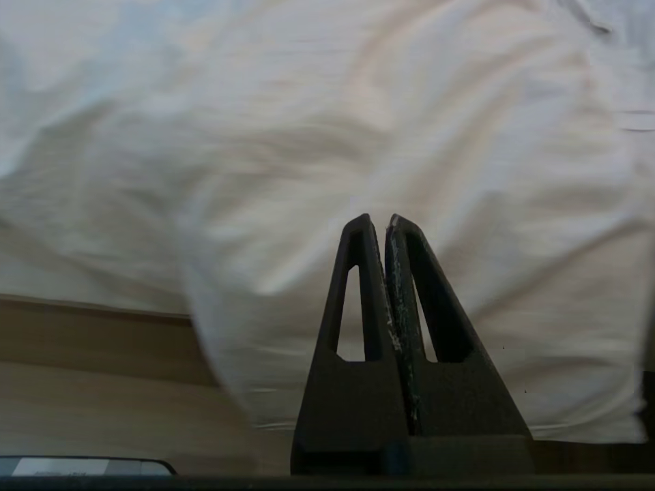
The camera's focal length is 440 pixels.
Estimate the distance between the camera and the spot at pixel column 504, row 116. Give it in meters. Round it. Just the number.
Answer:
0.32
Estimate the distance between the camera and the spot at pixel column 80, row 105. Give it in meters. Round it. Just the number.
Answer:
0.41
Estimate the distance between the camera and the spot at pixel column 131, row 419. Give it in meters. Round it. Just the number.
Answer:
0.79
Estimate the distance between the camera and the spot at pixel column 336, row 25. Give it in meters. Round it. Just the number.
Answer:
0.36
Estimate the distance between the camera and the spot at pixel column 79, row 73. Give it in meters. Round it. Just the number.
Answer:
0.42
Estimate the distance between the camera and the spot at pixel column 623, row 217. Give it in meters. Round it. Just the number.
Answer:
0.29
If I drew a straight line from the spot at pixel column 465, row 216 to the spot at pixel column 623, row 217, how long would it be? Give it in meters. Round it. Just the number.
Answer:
0.11
